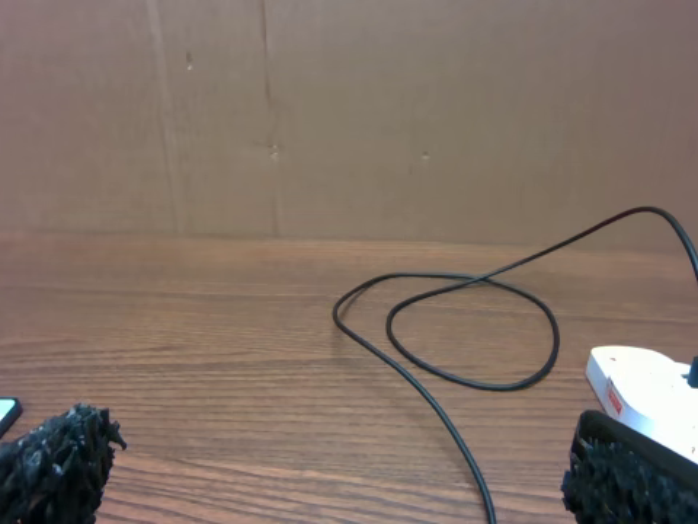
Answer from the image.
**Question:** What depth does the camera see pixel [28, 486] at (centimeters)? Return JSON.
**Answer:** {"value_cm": 7.0}

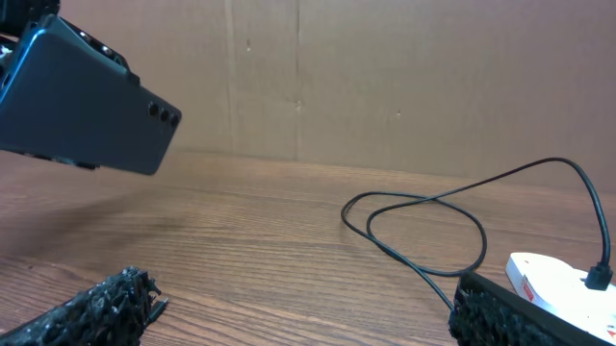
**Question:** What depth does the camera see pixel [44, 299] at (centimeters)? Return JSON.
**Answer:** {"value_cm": 32.3}

